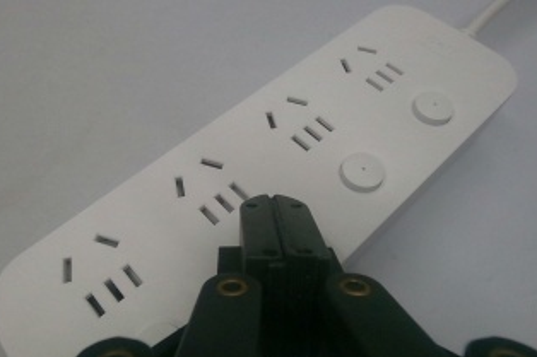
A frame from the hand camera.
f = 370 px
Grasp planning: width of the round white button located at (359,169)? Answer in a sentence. The round white button located at (359,169) is approximately 14 mm in width.
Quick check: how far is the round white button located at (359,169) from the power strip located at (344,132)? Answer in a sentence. Going straight from the round white button located at (359,169) to the power strip located at (344,132) covers 17 mm.
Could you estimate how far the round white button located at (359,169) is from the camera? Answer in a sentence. The round white button located at (359,169) sits 124 mm from the camera.
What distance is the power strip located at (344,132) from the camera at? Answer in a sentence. The image puts the power strip located at (344,132) at a depth of 133 mm.
